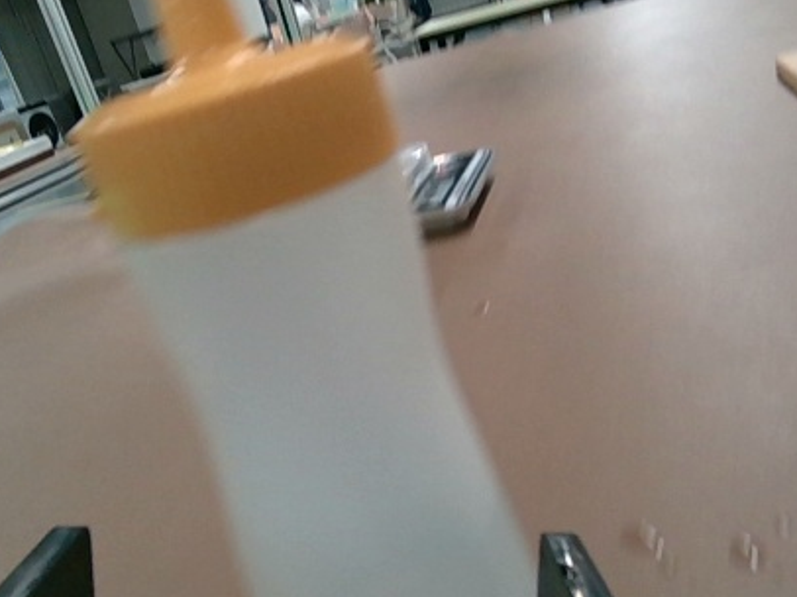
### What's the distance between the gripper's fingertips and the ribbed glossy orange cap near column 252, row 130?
It measures 0.096 m.

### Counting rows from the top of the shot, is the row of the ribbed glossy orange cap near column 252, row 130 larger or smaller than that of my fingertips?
The row number is smaller for the ribbed glossy orange cap near column 252, row 130.

